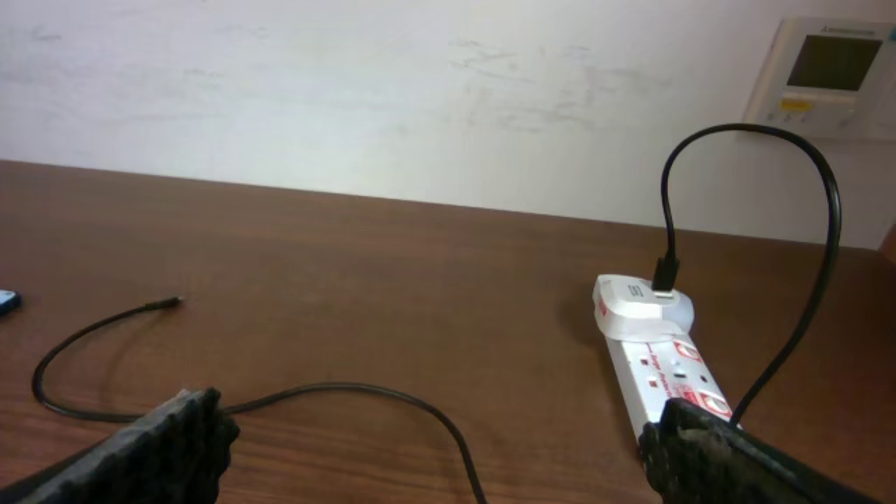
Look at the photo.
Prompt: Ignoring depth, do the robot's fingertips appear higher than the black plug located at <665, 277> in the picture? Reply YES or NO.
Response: NO.

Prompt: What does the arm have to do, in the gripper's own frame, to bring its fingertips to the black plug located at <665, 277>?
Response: 17.6 cm right, 10.0 cm down and 25.0 cm forward.

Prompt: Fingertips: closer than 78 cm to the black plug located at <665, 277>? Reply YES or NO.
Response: YES.

